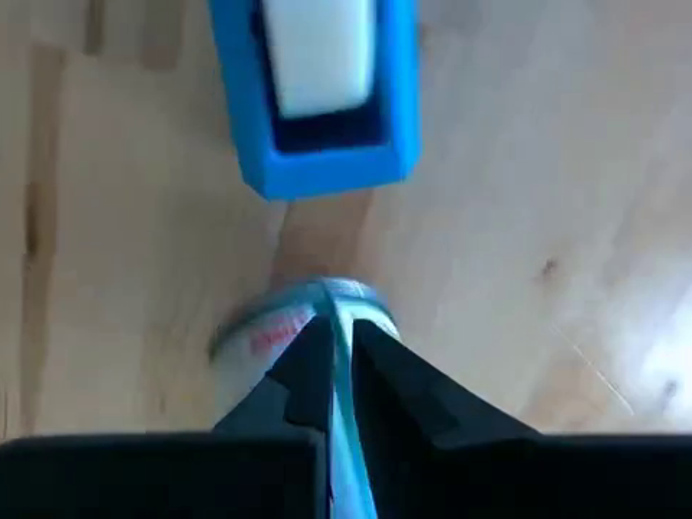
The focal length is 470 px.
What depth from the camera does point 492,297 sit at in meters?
0.199

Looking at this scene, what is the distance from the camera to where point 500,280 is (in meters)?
0.197

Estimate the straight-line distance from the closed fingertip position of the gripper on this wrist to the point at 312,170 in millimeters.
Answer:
42

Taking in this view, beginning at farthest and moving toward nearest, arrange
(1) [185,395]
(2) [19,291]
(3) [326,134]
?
(1) [185,395] → (2) [19,291] → (3) [326,134]

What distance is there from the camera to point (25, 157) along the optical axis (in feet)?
0.482

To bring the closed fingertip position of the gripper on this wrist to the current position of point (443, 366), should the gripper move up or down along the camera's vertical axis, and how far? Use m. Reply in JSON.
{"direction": "down", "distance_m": 0.028}

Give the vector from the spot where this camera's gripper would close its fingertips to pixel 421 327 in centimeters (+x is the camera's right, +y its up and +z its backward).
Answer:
(2.9, -1.0, -8.9)

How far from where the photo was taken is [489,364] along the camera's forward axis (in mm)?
212

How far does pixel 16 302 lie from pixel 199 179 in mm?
84

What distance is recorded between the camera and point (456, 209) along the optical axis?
0.181 m

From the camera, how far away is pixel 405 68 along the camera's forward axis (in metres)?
0.110

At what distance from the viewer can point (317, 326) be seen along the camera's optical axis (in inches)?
3.95

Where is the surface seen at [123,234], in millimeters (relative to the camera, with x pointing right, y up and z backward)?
(-80, 9, -162)

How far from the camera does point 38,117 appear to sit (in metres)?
0.143

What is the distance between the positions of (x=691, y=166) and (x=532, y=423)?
0.424 feet

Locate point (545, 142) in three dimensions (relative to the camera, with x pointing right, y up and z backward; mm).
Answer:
(73, 43, -177)

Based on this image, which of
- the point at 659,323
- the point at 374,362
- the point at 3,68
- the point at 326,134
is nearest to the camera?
the point at 374,362

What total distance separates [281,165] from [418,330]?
11.1 cm

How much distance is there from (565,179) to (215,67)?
13.4 cm

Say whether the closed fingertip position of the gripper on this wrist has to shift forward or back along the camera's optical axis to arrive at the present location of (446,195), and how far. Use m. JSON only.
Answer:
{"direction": "forward", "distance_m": 0.069}

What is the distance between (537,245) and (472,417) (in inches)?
5.65

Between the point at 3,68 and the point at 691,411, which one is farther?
the point at 691,411

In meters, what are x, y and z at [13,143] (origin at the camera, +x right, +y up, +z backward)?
(-0.109, 0.038, -0.144)

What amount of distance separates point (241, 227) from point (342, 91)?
0.078 m

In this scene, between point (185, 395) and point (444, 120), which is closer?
point (444, 120)

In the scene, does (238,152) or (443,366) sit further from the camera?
(443,366)

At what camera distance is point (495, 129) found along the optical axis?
0.564ft
